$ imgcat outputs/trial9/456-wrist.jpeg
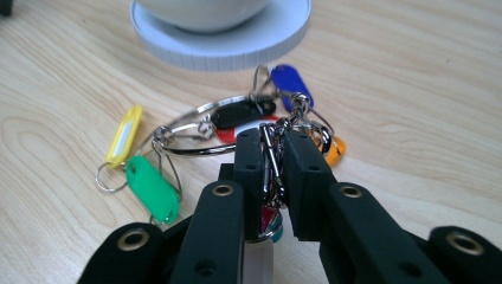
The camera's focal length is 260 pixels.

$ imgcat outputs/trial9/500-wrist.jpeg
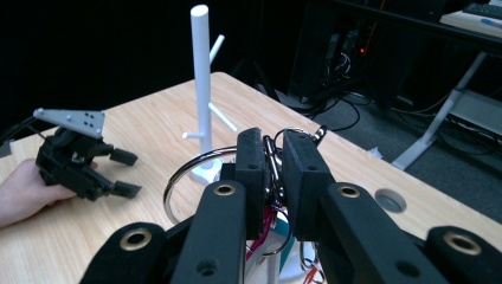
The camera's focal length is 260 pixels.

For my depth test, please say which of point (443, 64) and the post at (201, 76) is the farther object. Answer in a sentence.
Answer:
Point (443, 64) sits farther back.
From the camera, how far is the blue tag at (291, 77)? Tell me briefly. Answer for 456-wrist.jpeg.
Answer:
Approximately 0.200 m.
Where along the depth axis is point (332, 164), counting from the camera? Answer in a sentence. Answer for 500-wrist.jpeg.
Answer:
That's 0.477 m.
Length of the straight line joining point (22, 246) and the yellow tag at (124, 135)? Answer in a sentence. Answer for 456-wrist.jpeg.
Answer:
The distance is about 0.078 m.
